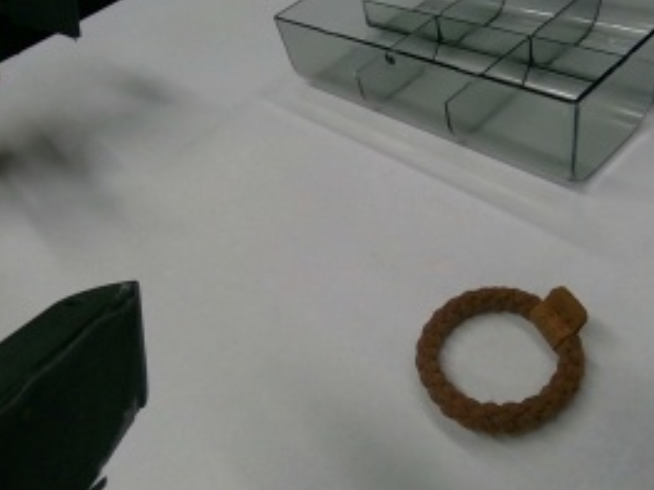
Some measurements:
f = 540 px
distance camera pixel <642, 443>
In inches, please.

5.7 in

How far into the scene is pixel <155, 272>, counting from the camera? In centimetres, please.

25.5 cm

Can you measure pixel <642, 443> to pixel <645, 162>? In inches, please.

4.7 in

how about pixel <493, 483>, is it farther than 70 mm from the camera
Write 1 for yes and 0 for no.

1

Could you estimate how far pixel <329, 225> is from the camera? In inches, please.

9.6 in

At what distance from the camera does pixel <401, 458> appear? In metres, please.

0.162 m

